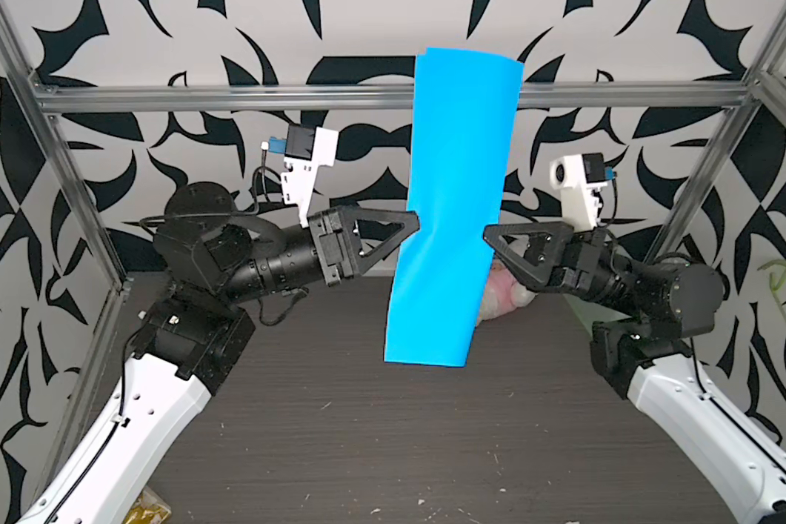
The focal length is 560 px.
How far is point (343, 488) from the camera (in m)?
0.925
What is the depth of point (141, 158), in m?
1.043
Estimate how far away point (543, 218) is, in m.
1.161
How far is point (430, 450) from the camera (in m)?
0.966
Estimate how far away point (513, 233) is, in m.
0.561
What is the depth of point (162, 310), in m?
0.496
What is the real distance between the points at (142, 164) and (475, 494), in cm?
83.7
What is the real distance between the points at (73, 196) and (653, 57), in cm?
105.5
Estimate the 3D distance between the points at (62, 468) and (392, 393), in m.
0.669
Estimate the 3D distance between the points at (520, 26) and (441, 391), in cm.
61.2
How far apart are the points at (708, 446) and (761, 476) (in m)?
0.047
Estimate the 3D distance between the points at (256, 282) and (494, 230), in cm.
24.0
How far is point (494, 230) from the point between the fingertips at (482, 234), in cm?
1.2
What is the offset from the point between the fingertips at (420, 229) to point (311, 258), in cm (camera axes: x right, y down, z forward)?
-10.2, 3.1, -2.9
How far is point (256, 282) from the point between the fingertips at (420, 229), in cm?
16.3
